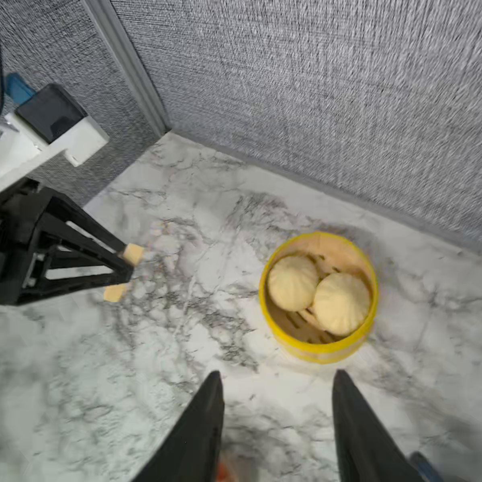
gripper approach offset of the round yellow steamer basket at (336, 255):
31cm
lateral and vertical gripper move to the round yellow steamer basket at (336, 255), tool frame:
10cm right; 14cm down
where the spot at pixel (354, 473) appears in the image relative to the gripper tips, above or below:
below
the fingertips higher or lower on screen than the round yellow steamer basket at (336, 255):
lower
